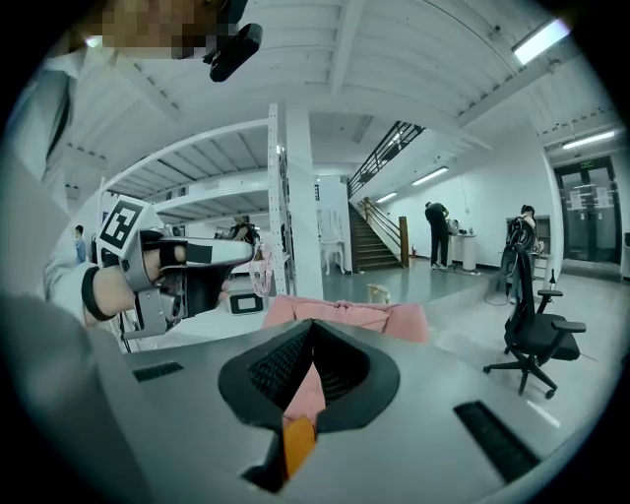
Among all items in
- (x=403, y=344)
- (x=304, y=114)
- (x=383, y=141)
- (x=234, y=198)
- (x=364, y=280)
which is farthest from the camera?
(x=383, y=141)

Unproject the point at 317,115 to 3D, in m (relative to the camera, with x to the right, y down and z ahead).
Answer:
(0.103, -3.300, 2.909)

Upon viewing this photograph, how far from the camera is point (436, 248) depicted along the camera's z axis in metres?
2.788

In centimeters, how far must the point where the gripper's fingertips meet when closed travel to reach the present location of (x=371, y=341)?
5.2

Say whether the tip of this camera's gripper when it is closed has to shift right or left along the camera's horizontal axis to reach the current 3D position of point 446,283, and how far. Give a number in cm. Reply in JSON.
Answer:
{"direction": "right", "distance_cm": 224.9}

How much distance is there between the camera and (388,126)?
10.231 ft

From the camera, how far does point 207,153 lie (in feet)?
2.874

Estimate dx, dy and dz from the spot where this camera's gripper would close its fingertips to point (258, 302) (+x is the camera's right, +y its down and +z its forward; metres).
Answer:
(-0.402, 0.342, 0.927)

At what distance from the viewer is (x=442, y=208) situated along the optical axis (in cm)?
261.5

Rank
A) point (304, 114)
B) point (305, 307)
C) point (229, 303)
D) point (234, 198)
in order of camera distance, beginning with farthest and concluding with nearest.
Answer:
1. point (304, 114)
2. point (229, 303)
3. point (234, 198)
4. point (305, 307)

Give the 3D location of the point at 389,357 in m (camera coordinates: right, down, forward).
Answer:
(0.036, 0.051, 0.056)

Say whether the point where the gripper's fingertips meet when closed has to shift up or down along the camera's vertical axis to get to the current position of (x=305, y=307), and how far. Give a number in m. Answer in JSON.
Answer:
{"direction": "down", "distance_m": 0.201}

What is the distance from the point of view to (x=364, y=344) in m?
0.070

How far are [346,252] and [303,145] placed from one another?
2.565 m

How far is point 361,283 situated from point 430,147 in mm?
3080

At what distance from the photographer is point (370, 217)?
492.0 centimetres

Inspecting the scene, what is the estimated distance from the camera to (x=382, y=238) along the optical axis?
435.6 centimetres

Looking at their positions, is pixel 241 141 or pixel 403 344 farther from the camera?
pixel 241 141

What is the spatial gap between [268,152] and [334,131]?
4103 mm

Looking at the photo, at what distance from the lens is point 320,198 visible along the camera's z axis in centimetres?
357.8

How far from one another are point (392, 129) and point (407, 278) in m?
3.847

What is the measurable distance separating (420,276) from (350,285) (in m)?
1.457

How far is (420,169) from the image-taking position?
3.229 m

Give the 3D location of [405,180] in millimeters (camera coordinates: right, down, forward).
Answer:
(2855, -2153, 3939)

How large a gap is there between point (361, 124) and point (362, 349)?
4789 mm

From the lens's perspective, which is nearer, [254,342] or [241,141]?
[254,342]

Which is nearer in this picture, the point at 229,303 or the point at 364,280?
the point at 229,303
